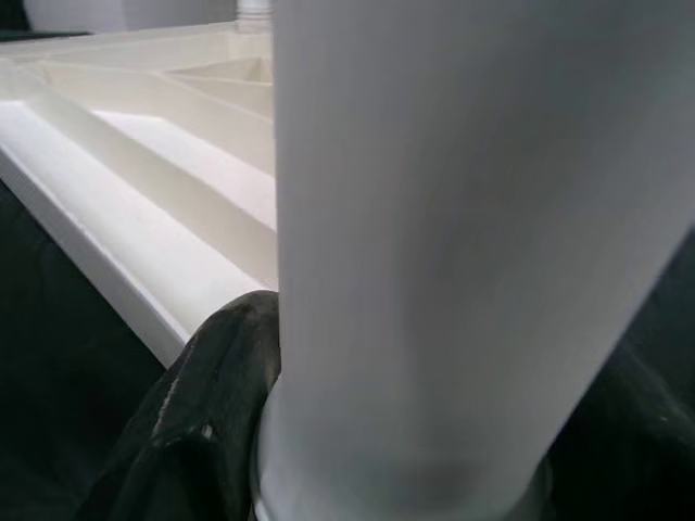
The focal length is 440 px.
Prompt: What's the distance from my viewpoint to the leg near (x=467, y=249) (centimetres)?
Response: 4.8 cm

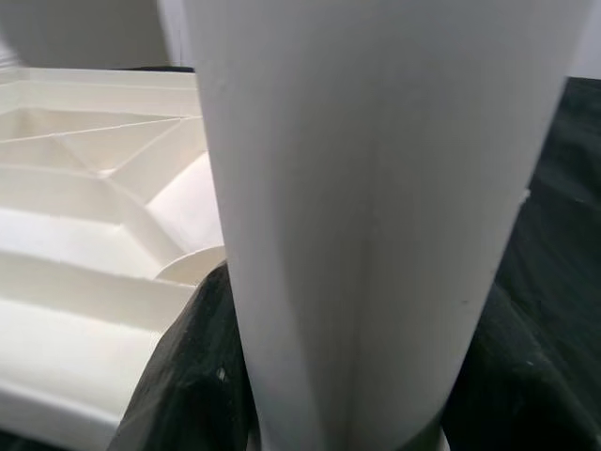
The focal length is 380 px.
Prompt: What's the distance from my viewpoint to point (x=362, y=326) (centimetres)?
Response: 5.1 cm

